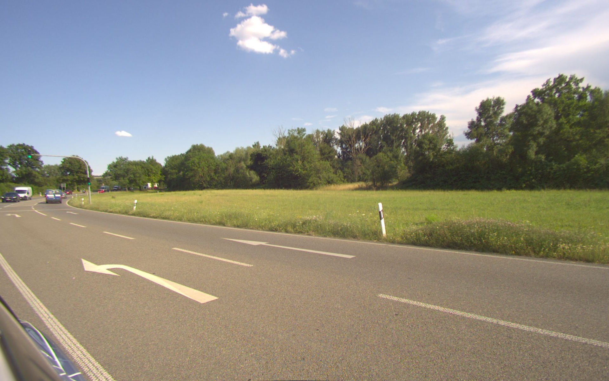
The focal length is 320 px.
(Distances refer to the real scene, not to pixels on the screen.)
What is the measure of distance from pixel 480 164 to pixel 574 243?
115ft

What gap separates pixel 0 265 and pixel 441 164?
1757 inches

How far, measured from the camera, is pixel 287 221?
38.7 feet

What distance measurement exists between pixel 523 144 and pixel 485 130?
685 centimetres

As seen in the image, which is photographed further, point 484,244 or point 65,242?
point 65,242

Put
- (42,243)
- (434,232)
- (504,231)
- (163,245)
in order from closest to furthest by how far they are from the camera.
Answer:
(504,231) < (434,232) < (163,245) < (42,243)

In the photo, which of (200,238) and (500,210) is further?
(500,210)

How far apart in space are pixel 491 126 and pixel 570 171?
11691mm

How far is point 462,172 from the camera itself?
39.4 meters

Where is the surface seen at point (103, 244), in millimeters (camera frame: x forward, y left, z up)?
(9312, 5775, -1588)

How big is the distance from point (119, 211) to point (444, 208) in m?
22.5

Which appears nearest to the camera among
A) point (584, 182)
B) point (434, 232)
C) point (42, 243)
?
point (434, 232)

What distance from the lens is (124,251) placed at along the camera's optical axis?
8282 mm

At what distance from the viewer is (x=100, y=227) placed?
14.6 m

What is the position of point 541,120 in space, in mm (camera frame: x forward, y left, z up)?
(33770, -25812, 7171)

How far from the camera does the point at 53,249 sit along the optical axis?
29.0ft

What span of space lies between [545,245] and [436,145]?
3949cm

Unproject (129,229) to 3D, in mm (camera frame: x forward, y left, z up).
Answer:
(13496, 7265, -1652)

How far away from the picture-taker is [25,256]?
25.6 ft

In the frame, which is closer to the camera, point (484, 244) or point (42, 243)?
point (484, 244)

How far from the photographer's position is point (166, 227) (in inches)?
546

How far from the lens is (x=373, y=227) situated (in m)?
9.53

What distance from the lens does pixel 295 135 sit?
69.1 m
